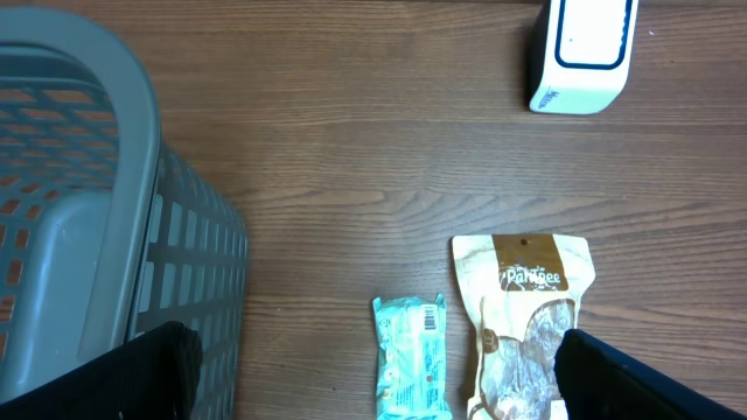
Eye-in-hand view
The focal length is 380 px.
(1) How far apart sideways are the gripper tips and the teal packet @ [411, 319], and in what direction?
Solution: Right: 1.5 in
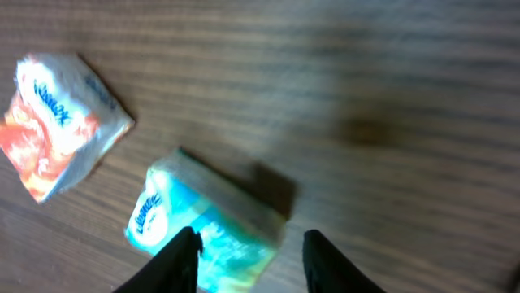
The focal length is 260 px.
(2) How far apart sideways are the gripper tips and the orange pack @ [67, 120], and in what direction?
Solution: Left: 3.6 in
